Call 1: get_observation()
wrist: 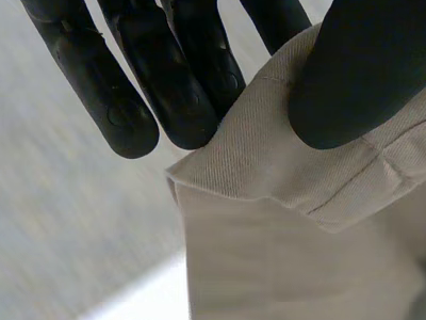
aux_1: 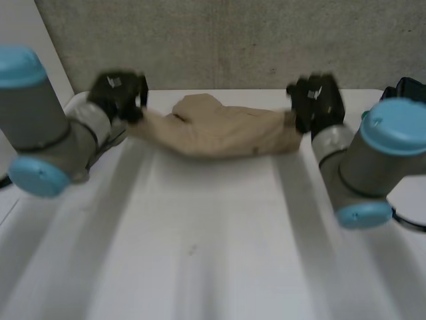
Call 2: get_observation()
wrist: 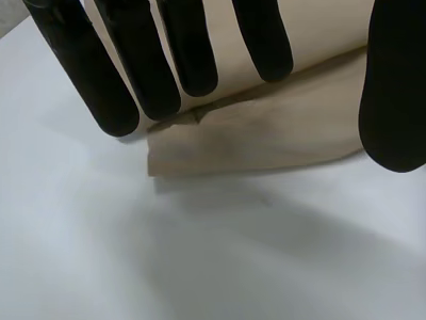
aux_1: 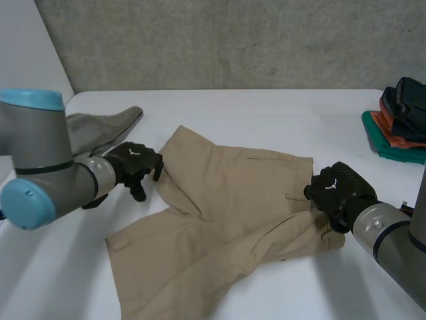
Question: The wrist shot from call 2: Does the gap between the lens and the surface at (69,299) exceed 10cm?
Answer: yes

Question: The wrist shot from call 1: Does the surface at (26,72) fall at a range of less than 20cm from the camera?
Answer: no

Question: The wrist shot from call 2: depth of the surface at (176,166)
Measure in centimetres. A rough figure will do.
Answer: Close to 23cm.

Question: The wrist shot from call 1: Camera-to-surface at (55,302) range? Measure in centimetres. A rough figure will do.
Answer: Somewhere near 56cm.

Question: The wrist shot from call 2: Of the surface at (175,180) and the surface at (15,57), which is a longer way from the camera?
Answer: The surface at (15,57) is more distant.

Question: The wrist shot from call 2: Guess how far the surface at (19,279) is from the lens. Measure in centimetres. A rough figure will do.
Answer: Approximately 23cm.

